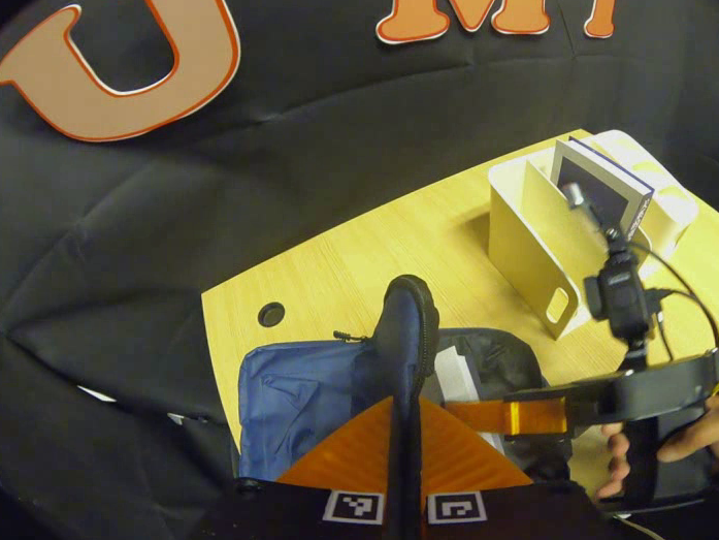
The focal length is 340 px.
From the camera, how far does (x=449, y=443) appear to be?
3.89 inches

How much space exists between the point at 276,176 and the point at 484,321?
437 mm

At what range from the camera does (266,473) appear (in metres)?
0.31

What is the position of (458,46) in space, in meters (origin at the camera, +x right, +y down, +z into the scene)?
(0.146, -0.407, 0.398)

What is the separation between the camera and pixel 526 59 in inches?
17.83

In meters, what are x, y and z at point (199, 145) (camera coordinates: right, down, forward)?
(-0.233, -0.198, 0.401)

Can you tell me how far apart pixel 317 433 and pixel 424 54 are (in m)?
0.61

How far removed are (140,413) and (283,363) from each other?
0.53 m

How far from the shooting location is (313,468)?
0.09 meters

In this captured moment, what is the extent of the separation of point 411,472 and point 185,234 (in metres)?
0.56

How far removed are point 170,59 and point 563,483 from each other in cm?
47.0

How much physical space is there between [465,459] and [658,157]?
146.7 centimetres

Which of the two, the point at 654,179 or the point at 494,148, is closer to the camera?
the point at 654,179

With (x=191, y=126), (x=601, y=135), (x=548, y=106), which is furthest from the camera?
(x=548, y=106)

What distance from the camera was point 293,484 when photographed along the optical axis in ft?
0.24

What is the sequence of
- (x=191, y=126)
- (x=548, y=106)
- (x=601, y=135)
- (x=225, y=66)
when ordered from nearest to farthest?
(x=225, y=66) < (x=191, y=126) < (x=601, y=135) < (x=548, y=106)

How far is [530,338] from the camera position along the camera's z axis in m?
0.46

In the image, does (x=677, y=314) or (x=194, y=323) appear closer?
(x=677, y=314)

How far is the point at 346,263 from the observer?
64.6cm

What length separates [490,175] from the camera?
447mm

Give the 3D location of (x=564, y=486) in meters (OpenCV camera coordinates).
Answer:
(0.054, 0.069, 0.059)

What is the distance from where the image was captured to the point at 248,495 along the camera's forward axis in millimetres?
66
